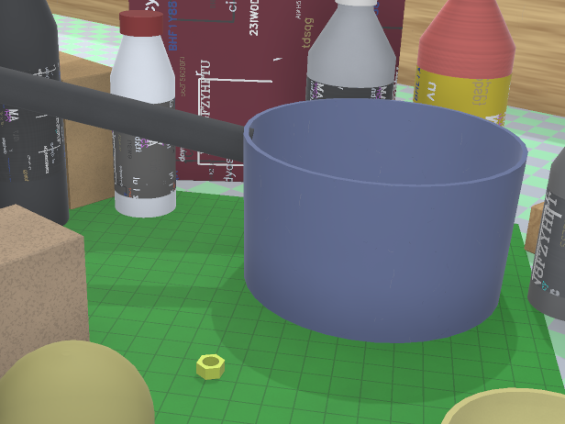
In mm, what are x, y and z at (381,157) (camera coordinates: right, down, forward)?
(70, -39, 592)

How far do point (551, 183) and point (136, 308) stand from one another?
0.25 meters

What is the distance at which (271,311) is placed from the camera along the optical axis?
490mm

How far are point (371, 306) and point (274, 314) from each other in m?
0.06

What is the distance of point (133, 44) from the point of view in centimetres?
56.8

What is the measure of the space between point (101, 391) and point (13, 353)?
10.3 cm

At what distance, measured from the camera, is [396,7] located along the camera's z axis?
634 millimetres

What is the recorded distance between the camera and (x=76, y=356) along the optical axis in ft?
1.05

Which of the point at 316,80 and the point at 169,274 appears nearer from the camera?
the point at 169,274

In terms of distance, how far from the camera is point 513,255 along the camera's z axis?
1.890ft

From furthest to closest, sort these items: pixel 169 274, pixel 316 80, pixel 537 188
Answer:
pixel 537 188 > pixel 316 80 > pixel 169 274

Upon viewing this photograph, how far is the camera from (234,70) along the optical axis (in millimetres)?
648

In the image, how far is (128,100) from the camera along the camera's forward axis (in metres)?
0.50

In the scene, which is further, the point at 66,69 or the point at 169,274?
the point at 66,69

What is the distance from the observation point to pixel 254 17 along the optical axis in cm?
63.3

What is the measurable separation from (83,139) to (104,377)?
0.32 m

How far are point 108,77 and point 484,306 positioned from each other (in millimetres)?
313

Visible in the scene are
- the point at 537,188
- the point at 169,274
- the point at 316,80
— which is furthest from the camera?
the point at 537,188

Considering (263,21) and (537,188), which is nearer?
(263,21)

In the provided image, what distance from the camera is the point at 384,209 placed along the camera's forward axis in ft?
1.41

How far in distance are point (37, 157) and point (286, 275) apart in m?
0.20

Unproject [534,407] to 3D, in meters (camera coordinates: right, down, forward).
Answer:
(0.119, 0.092, 0.390)

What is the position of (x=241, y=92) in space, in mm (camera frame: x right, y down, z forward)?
(-32, -95, 655)
